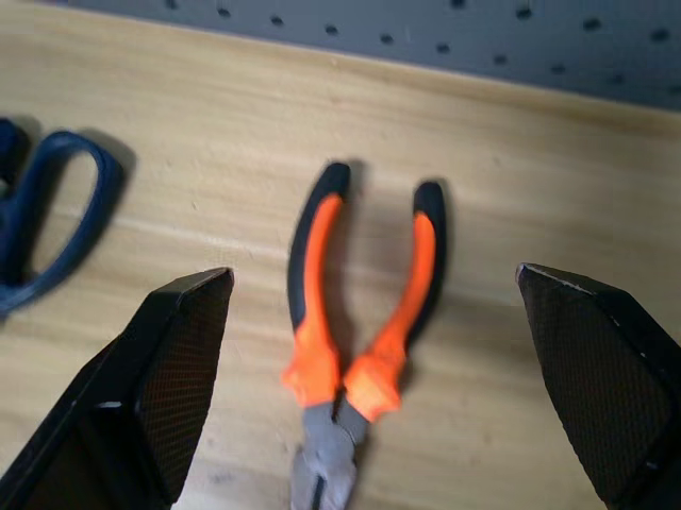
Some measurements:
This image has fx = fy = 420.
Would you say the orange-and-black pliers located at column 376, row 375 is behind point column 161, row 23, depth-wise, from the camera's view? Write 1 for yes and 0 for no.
0
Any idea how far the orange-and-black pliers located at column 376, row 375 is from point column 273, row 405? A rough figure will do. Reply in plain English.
roughly 4cm
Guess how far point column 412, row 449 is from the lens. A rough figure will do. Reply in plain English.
Roughly 15cm.
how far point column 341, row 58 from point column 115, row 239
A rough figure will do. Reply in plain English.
About 13cm apart.
